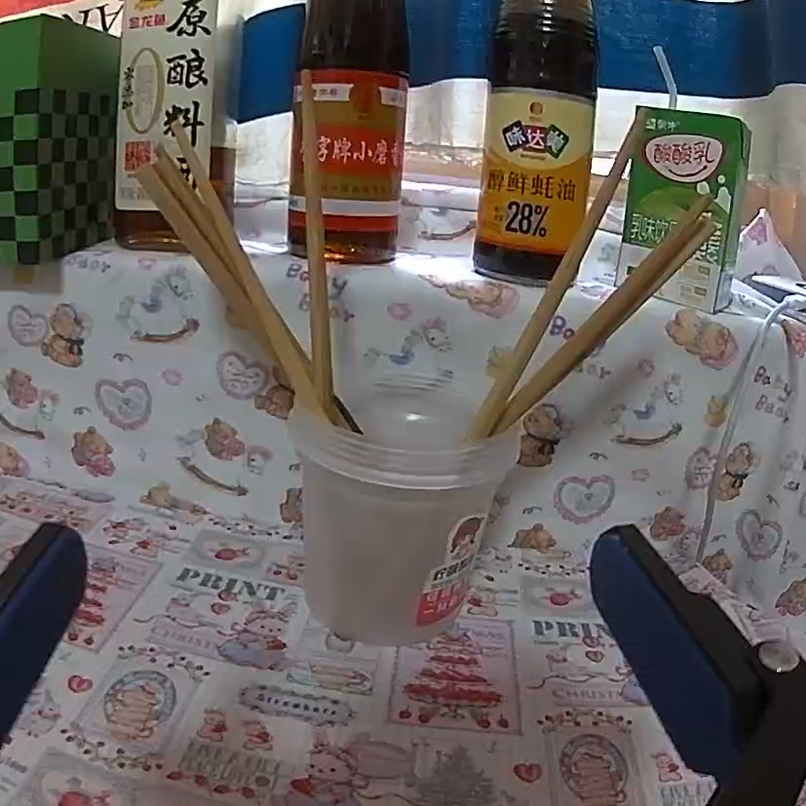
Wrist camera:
What does the frosted cup measure across? Round it. Answer: around 8 cm
Tell me the distance from the viewpoint to the frosted cup. Round it. Answer: around 21 cm
Say which is nearer to the lens: the chopstick seen at column 693, row 231 or the small drink carton. Answer: the chopstick
